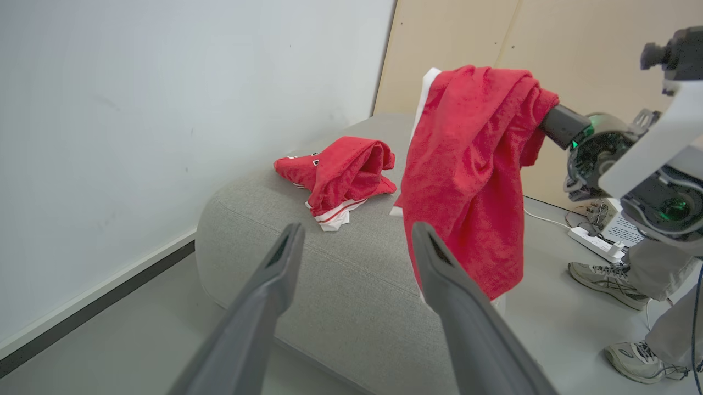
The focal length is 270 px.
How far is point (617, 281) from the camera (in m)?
0.912
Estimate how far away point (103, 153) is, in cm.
48.6
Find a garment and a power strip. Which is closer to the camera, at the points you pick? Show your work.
Garment: at (338, 171), depth ≈ 39.1 cm
Power strip: at (599, 246), depth ≈ 118.6 cm
Comparison: 39.1 < 118.6
Closer to the camera: garment
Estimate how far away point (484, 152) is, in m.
0.217
